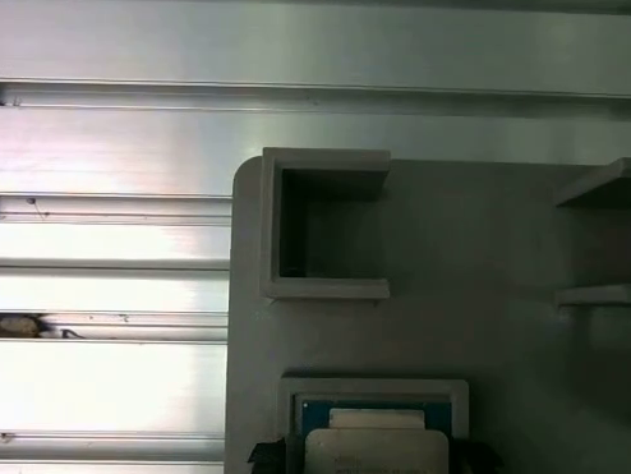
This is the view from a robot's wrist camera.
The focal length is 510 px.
Check: pixel (x=544, y=298) nearer than 0.3 metres to camera?
A) No
B) Yes
Answer:
B
Calculate the distance from the open square pocket at (x=323, y=224) to the shallow nest at (x=373, y=389).
A) 0.030 metres
B) 0.055 metres
Answer:
B
Which has the lower depth value, pixel (x=111, y=275) or the shallow nest at (x=373, y=389)?
A) the shallow nest at (x=373, y=389)
B) pixel (x=111, y=275)
Answer:
A
If I'm looking through this camera, how far away is the open square pocket at (x=323, y=224)?
A) 0.088 metres
B) 0.168 metres
C) 0.321 metres
Answer:
B
i need the depth for pixel (x=12, y=412)
A) 0.169 metres
B) 0.119 metres
C) 0.241 metres
D) 0.083 metres
Answer:
A
Need depth of pixel (x=461, y=194) from the camera.
A) 0.051 metres
B) 0.304 metres
C) 0.092 metres
D) 0.168 metres
Answer:
D
I'm wondering how far pixel (x=263, y=381) is from pixel (x=461, y=194).
A) 0.089 metres
B) 0.127 metres
Answer:
A
Pixel (x=465, y=45) is how far from the camera?
A) 0.077 metres
B) 0.050 metres
C) 0.118 metres
D) 0.181 metres
Answer:
D
